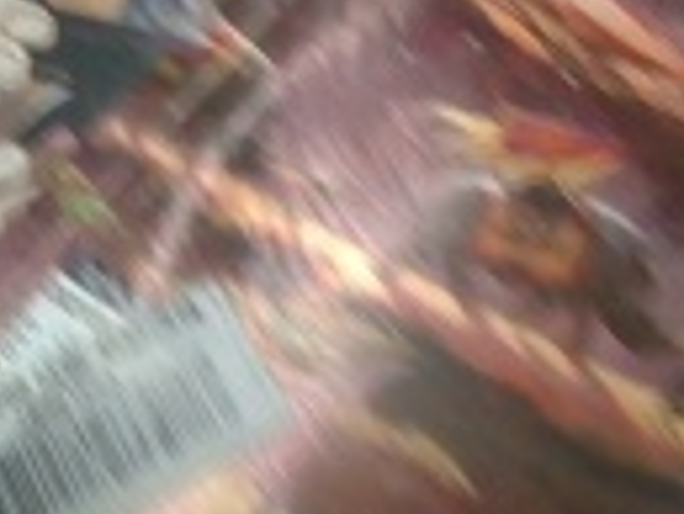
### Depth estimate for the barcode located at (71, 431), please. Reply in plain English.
The z-distance from the camera to the barcode located at (71, 431) is 12.5 cm.

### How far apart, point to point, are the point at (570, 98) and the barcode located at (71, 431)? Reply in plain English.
A straight line from the point at (570, 98) to the barcode located at (71, 431) would be 7.2 cm long.

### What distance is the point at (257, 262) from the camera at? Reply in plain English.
The point at (257, 262) has a depth from the camera of 13.2 cm.

